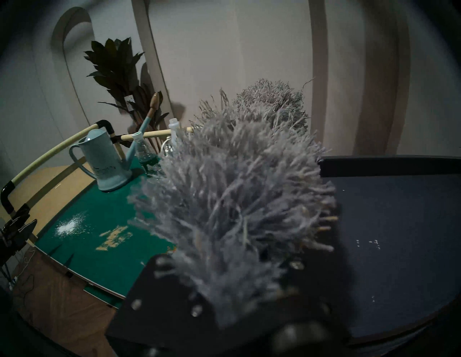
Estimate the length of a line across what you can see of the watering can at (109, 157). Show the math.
Physical span ≈ 22.4 cm
Edges: (87, 133), (129, 179)
Span in the image = √((129 - 87)² + (179 - 133)²) = 62 px
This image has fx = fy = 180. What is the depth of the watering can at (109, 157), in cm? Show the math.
Depth = focal length · physical span / span in the image = 180 · 22.4 / 62 = 65.0 cm
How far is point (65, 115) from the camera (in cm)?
185.4
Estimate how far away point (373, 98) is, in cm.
130.5
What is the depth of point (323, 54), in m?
1.23
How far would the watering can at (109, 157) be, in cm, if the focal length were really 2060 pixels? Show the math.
Depth = focal length · physical span / span in the image = 2060 · 22.4 / 62 = 744.3 cm
